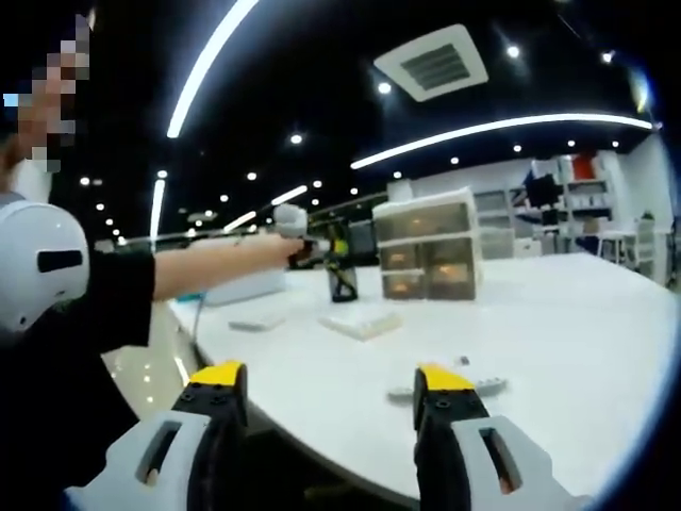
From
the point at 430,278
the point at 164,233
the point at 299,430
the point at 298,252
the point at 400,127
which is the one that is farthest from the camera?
the point at 164,233

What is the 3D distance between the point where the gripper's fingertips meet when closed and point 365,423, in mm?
83

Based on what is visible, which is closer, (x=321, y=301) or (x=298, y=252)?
(x=298, y=252)

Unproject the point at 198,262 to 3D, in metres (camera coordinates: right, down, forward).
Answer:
(-0.261, -0.001, 0.380)

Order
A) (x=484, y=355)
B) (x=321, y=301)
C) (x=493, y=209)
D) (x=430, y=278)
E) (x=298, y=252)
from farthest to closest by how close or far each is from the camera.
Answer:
1. (x=493, y=209)
2. (x=321, y=301)
3. (x=298, y=252)
4. (x=430, y=278)
5. (x=484, y=355)

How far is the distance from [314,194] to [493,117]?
4.609 m

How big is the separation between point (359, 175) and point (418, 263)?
5.279 metres

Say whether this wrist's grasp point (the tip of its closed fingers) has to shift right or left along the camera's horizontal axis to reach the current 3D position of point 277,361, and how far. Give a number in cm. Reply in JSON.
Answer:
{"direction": "left", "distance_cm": 9.1}

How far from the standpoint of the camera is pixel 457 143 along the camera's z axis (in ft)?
11.881

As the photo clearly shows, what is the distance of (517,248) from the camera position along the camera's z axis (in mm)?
1651

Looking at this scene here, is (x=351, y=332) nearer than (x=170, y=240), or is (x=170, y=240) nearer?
(x=351, y=332)

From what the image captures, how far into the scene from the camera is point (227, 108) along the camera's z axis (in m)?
2.142

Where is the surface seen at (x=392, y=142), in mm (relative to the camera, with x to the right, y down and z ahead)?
(1064, -2216, 3617)

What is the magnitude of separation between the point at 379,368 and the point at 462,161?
5.582 metres

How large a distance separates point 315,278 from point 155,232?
5936 millimetres

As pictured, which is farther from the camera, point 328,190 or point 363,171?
point 328,190

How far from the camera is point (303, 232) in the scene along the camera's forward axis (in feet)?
1.652

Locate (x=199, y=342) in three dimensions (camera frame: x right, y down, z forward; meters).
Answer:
(-0.273, 0.161, 0.380)

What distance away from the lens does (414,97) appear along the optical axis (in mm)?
1882

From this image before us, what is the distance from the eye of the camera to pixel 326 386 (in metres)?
0.218

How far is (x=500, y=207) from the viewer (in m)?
3.832

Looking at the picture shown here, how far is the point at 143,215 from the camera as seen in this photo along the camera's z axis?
417.1cm

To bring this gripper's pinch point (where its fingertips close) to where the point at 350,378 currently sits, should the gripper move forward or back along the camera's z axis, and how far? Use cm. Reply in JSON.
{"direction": "forward", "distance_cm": 10.2}

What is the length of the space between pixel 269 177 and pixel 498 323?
5.004 metres

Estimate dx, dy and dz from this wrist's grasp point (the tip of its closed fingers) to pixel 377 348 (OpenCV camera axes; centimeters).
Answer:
(4.9, 6.5, 17.0)

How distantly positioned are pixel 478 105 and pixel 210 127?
391.9 centimetres

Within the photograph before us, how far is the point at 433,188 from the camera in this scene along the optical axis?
510.6 cm
